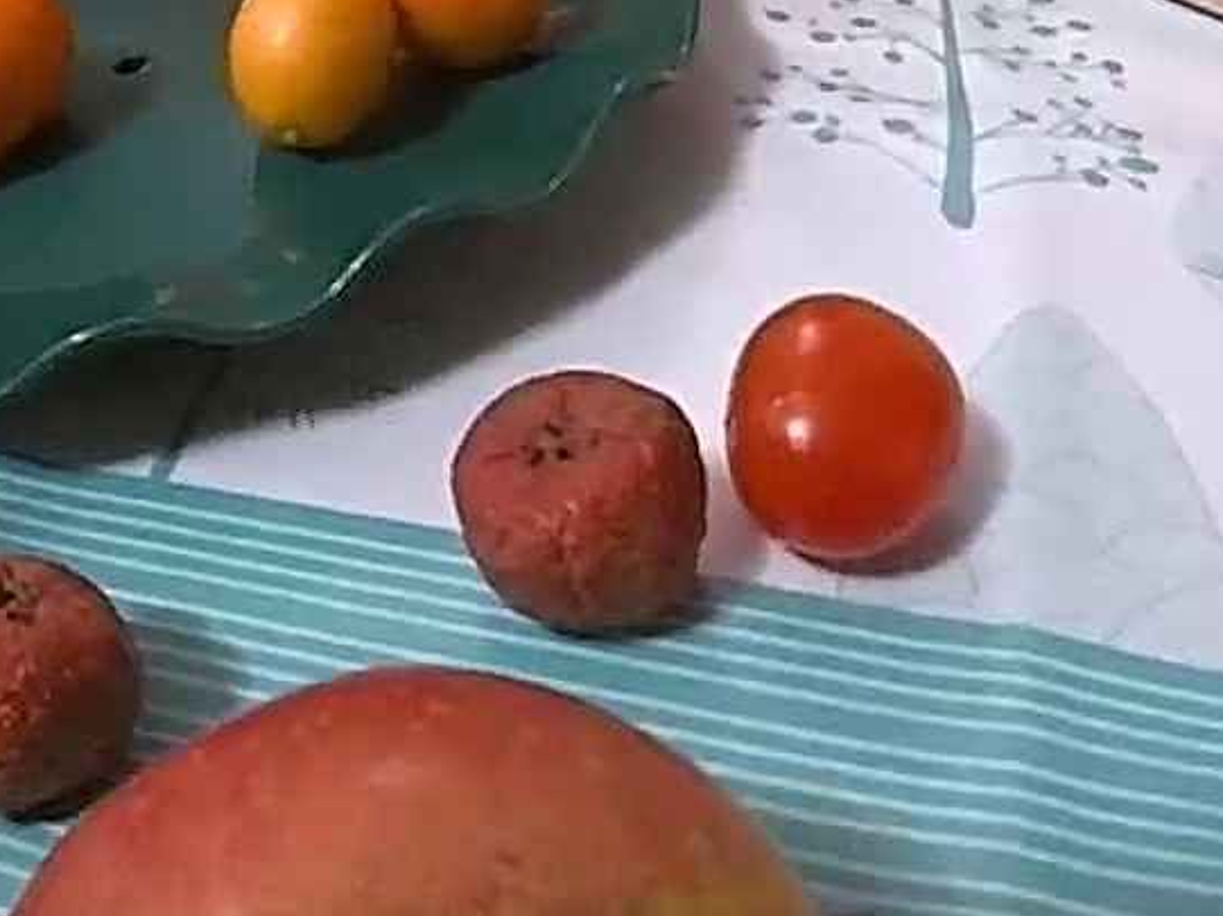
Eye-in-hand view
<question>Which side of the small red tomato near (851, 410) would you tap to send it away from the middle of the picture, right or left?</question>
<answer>left</answer>
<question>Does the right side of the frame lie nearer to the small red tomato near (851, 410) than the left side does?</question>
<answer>yes</answer>
